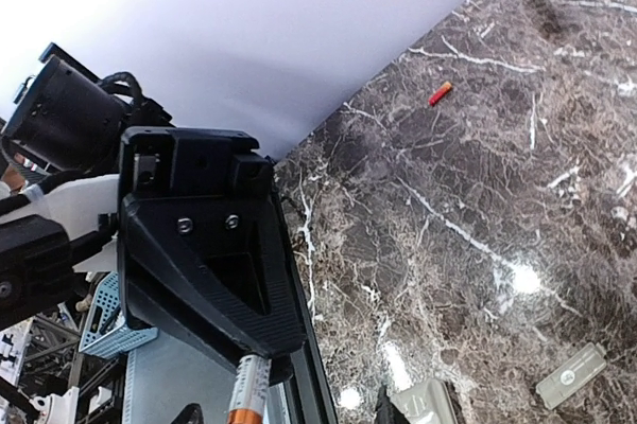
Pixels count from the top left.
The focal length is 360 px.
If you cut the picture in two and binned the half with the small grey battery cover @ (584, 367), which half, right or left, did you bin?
Right.
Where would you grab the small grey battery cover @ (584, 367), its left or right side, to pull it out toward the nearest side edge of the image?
Right.
